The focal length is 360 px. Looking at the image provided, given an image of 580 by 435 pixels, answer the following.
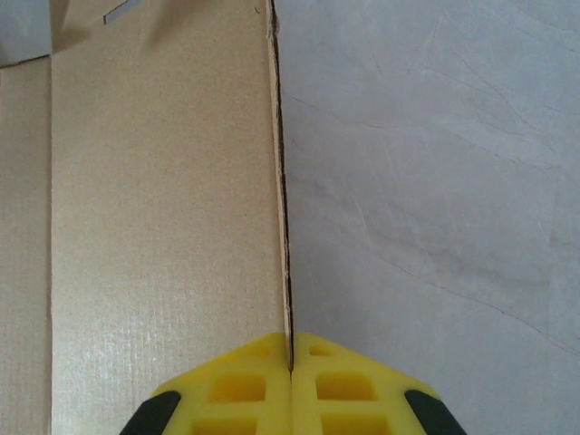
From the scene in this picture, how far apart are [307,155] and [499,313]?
0.124 m

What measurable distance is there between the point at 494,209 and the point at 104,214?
0.191 meters

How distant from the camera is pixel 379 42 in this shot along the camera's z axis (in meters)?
0.196

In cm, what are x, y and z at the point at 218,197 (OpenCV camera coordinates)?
(-2.8, -0.9, 14.8)

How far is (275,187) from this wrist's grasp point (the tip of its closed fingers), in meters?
0.070

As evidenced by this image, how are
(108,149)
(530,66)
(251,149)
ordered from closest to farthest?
1. (251,149)
2. (108,149)
3. (530,66)

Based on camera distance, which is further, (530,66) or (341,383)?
(530,66)

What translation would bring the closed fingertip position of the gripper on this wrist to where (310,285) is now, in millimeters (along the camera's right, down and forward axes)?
(11, -1, 88)

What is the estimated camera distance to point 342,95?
19.3 cm

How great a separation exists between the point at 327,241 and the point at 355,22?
12.4 cm

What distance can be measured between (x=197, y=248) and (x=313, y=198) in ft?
0.221

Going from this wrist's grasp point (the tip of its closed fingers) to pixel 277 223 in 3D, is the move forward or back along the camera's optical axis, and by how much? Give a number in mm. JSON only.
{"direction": "forward", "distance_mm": 49}

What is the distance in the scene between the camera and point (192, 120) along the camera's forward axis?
0.155 meters

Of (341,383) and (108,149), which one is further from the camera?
(108,149)

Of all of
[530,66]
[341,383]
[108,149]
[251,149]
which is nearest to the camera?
[341,383]

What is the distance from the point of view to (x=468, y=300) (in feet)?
0.573

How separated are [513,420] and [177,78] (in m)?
0.223

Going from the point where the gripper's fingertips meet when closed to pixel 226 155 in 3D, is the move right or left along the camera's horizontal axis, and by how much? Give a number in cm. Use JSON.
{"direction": "left", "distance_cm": 2.6}

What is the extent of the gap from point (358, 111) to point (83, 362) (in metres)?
0.185

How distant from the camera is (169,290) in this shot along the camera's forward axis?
0.499 ft

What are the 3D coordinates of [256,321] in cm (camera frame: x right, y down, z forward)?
(-1.1, 4.0, 14.0)

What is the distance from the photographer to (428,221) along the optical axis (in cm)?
18.1

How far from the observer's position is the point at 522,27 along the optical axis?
0.192m

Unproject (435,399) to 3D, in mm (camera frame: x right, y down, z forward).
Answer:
(26, 31, 61)

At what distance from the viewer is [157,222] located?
0.156 metres

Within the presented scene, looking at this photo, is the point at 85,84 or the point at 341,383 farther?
the point at 85,84

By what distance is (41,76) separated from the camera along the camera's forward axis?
0.586 feet
